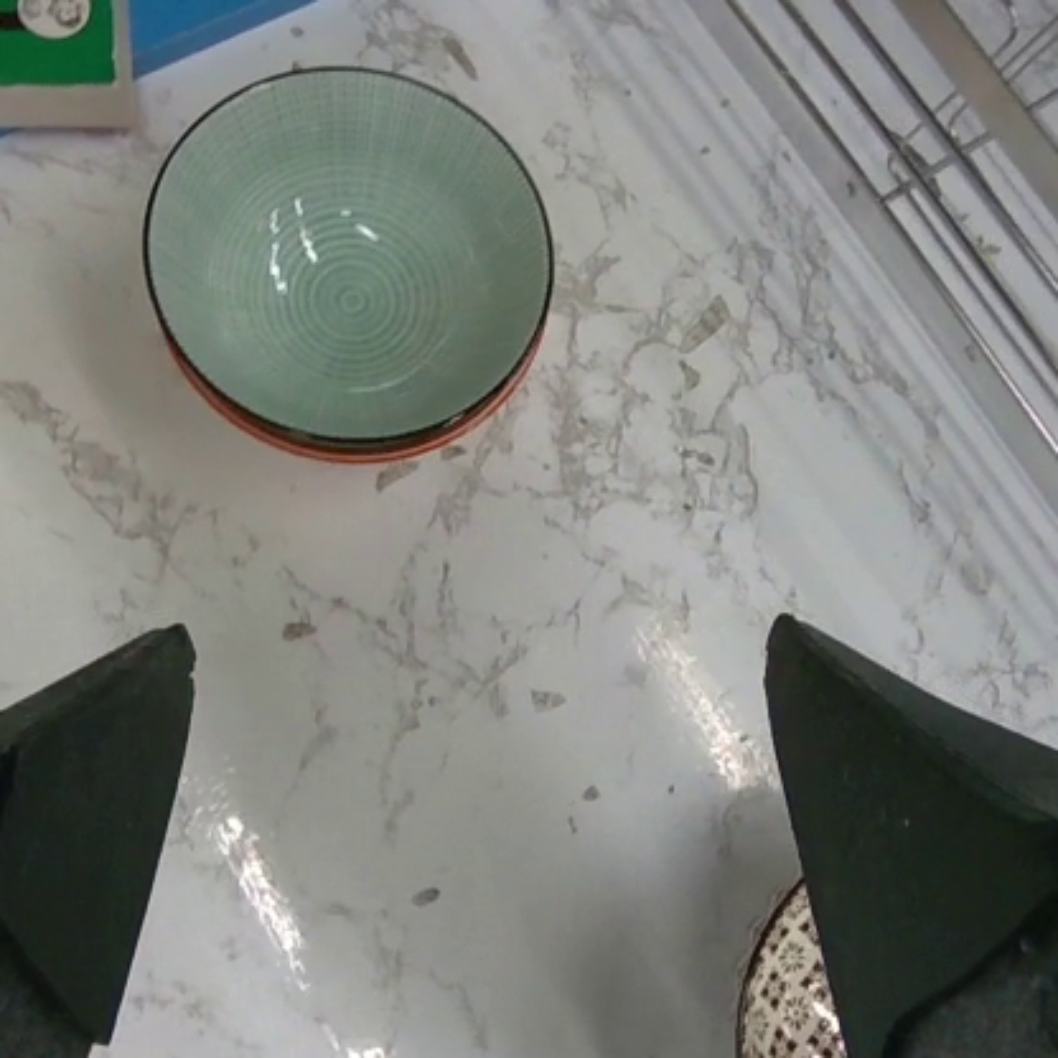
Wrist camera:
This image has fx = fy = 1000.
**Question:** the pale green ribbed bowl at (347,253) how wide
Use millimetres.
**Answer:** Around 111 millimetres, I'd say.

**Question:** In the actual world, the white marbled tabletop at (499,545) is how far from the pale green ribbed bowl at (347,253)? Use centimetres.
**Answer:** It's about 10.8 centimetres.

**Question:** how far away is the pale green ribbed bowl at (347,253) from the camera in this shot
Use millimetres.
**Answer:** I'd say 319 millimetres.

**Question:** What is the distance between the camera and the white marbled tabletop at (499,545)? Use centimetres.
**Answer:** Its depth is about 34.0 centimetres.

